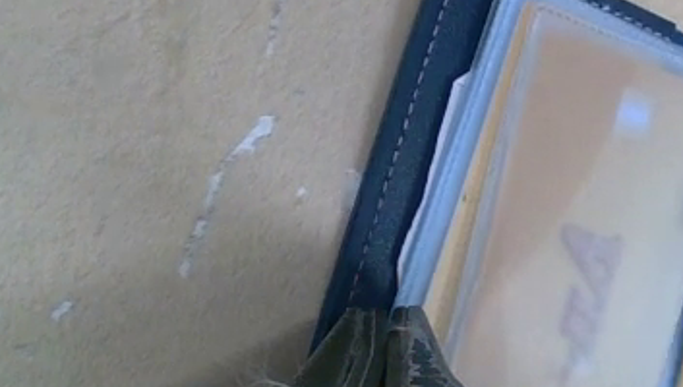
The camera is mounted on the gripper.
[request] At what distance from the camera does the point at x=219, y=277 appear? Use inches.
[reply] About 5.7 in.
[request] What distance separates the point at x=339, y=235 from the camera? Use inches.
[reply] About 6.0 in.
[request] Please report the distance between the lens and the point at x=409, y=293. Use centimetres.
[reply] About 15.6 cm.
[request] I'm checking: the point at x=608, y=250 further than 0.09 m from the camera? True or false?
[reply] True.
